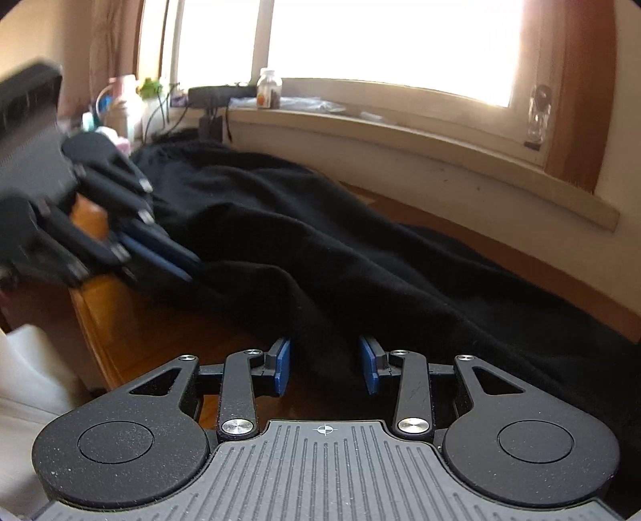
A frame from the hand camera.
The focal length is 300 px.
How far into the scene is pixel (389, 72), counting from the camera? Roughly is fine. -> 45 centimetres.
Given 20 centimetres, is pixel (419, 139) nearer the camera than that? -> No.
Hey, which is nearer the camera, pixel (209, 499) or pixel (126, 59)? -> Pixel (209, 499).
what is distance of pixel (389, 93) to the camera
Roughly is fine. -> 44 centimetres.
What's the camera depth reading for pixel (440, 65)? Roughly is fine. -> 39 centimetres.
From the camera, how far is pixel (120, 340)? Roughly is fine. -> 18 centimetres.
